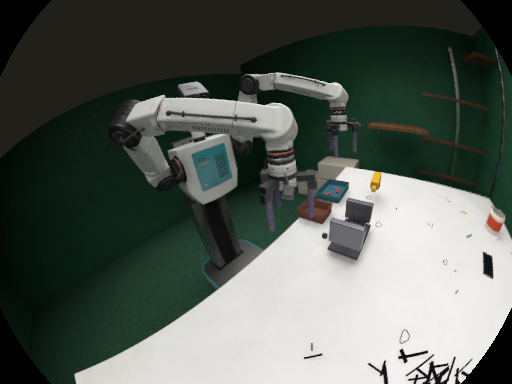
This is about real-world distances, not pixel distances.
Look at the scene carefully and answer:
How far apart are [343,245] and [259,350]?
1.438 feet

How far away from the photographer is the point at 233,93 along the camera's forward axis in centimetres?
278.5

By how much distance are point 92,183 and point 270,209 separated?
245.2 cm

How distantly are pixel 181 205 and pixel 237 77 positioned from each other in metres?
2.587

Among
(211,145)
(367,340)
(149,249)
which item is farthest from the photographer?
(149,249)

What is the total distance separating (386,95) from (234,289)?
8.003 feet

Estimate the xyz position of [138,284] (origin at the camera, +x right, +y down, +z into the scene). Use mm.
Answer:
(-1317, 1037, 1375)

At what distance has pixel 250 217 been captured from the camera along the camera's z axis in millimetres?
2278

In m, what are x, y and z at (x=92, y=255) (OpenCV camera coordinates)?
(-2.400, 0.932, 1.522)

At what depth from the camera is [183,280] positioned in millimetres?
1433

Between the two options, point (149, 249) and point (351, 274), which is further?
point (149, 249)

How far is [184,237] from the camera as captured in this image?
209.6 centimetres

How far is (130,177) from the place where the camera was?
6.199ft

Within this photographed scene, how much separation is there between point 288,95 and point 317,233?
8.006ft

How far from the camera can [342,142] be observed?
2.158 metres

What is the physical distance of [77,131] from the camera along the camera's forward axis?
118.0cm

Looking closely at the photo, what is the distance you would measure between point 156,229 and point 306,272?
2.485 metres

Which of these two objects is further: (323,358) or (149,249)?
(149,249)

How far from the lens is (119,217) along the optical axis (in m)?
1.838

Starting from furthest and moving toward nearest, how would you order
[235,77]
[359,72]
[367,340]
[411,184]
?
[235,77] → [359,72] → [411,184] → [367,340]

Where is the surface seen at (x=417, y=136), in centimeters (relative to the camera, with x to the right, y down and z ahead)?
(198.8, -68.3, 132.2)

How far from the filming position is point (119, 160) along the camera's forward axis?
5.671 ft
